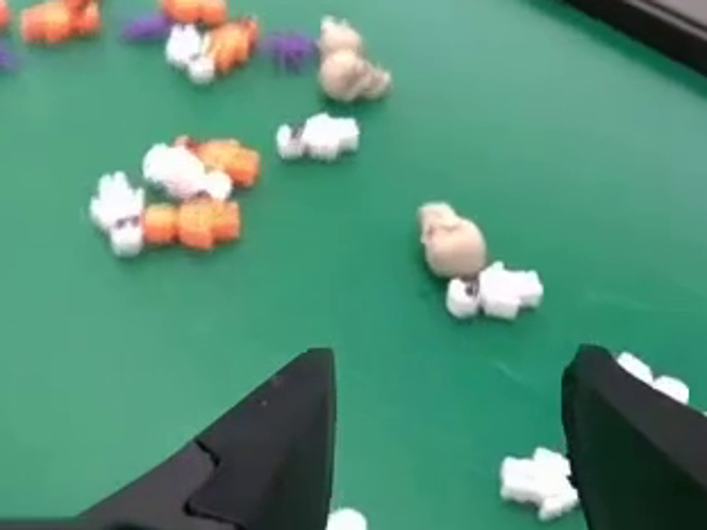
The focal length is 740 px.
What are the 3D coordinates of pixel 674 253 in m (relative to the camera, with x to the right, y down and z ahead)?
(0.134, -0.005, 0.303)

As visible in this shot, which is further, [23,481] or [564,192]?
[564,192]

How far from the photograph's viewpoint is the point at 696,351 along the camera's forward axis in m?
0.271

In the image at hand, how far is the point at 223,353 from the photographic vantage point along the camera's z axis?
255mm

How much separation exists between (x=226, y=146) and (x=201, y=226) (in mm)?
44

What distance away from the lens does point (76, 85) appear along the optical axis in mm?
341

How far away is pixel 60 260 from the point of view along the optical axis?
277mm

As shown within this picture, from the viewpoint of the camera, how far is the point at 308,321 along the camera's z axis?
0.871 ft

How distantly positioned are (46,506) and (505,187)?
0.698ft

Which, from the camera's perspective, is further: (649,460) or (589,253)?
(589,253)

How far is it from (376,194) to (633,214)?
0.113 metres

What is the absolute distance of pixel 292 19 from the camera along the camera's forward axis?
0.390 m

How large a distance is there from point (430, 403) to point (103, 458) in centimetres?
10.5

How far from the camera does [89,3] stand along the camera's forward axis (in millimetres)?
380

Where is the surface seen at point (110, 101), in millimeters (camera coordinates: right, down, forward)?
(-109, -74, 335)

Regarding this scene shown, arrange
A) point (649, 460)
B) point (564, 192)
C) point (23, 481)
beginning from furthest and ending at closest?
1. point (564, 192)
2. point (23, 481)
3. point (649, 460)

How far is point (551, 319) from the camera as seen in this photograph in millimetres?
275

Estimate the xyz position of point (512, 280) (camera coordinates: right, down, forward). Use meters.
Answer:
(0.059, 0.006, 0.269)

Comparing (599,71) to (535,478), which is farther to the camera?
(599,71)

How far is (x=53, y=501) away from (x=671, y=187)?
0.912 ft

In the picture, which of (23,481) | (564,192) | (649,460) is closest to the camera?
(649,460)

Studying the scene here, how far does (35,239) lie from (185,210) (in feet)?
0.188

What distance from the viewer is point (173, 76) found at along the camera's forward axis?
35.1cm
